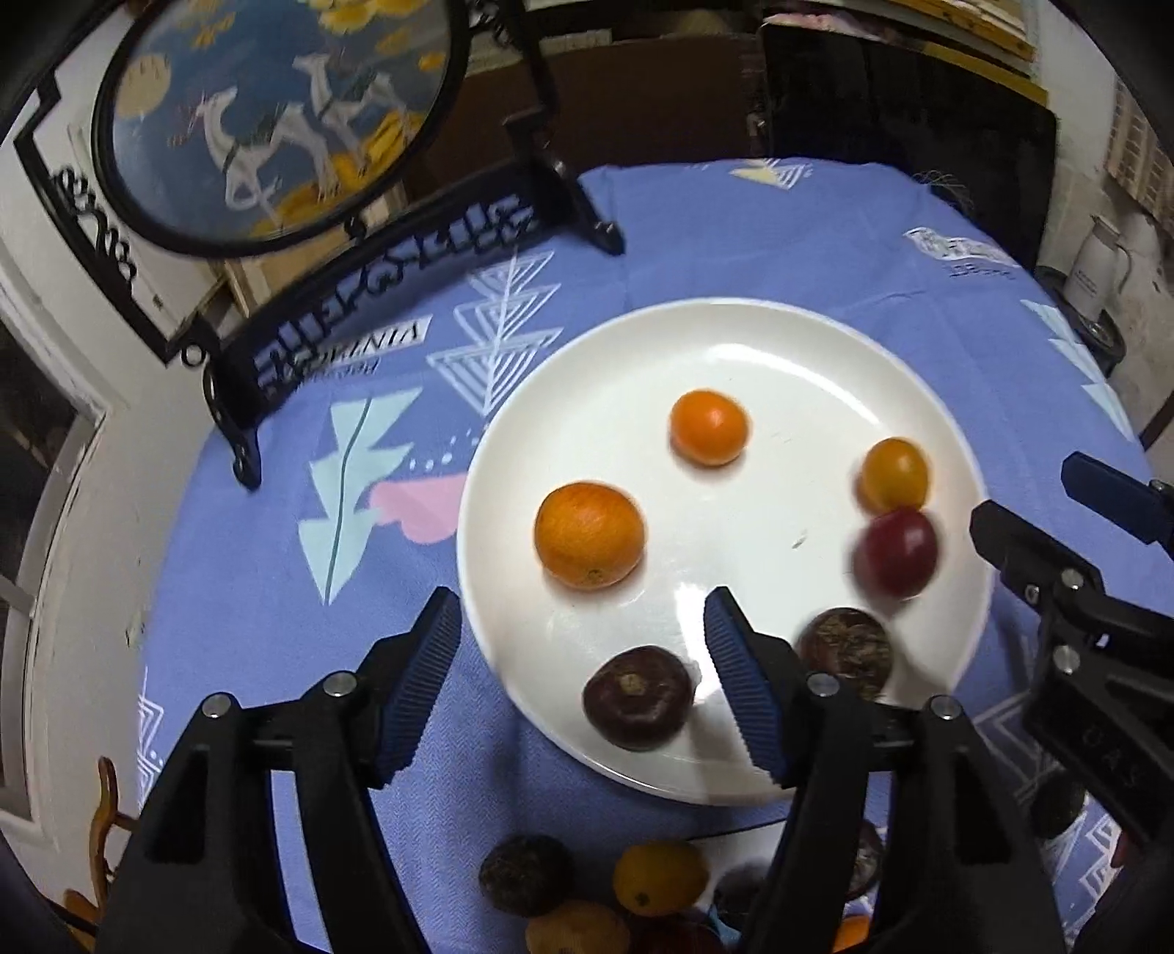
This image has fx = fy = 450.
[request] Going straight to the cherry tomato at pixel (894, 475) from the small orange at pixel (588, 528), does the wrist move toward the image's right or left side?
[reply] right
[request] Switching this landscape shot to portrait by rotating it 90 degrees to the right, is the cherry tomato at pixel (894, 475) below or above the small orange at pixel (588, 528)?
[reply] below
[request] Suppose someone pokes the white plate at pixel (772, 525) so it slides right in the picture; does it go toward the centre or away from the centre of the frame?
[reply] away from the centre
